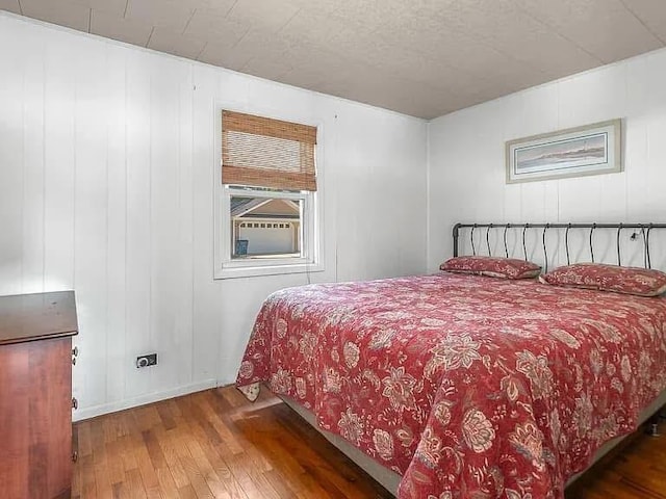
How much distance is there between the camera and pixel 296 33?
240cm

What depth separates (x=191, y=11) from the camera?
7.08 feet

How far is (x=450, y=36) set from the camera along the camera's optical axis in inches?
95.9

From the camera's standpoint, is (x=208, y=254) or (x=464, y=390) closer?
(x=464, y=390)

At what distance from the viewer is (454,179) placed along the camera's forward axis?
3.99 m

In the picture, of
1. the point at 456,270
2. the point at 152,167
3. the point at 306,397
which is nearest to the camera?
the point at 306,397

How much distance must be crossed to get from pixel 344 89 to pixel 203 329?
88.3 inches

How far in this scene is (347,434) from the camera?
1.65 metres

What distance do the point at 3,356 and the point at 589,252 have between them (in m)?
3.51

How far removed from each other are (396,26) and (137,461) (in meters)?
2.73

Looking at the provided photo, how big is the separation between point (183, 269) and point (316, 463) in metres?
1.56

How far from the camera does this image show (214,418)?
2402 mm

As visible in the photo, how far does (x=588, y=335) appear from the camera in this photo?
1.56 meters

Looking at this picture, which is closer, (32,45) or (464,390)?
(464,390)

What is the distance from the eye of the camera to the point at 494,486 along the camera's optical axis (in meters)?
1.14

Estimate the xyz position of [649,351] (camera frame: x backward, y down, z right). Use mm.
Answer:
(-1820, 473, 1463)

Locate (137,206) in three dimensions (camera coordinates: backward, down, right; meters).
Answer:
(-2.58, -0.28, -1.27)

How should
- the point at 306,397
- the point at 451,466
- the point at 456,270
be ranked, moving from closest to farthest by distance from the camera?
the point at 451,466, the point at 306,397, the point at 456,270

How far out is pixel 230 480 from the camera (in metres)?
1.79

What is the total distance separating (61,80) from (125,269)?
1.18m

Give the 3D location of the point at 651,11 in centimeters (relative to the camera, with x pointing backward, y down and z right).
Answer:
(-214, -129, 173)

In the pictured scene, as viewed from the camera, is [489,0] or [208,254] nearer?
[489,0]

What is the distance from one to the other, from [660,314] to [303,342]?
1.82 m
